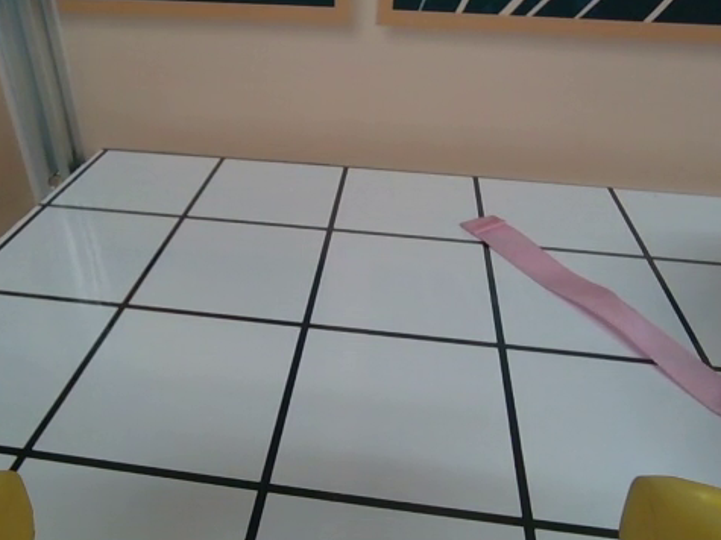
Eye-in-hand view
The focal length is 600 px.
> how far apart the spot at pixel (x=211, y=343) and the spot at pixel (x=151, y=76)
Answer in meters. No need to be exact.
The vector from the spot at pixel (x=211, y=343) to the spot at pixel (x=151, y=76) has a length of 0.28 metres.
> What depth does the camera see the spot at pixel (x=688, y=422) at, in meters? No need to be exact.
Relative to the camera, the spot at pixel (x=688, y=422) sits at a depth of 0.27 metres.
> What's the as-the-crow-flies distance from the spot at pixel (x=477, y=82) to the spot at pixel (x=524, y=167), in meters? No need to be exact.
distance from the spot at pixel (x=477, y=82) to the spot at pixel (x=524, y=167) is roughly 0.08 metres
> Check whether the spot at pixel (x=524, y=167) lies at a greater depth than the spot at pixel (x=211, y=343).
Yes
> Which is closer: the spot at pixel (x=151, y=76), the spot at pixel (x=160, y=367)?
Depth-wise, of the spot at pixel (x=151, y=76) and the spot at pixel (x=160, y=367), the nearer is the spot at pixel (x=160, y=367).
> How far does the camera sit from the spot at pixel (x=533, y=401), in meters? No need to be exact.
The scene depth at the spot at pixel (x=533, y=401) is 0.27 metres.
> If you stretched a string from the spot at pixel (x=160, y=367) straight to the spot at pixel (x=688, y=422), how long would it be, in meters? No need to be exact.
The distance from the spot at pixel (x=160, y=367) to the spot at pixel (x=688, y=422) is 0.24 metres.
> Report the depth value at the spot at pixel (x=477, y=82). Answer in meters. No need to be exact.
The spot at pixel (x=477, y=82) appears at a camera distance of 0.45 metres.
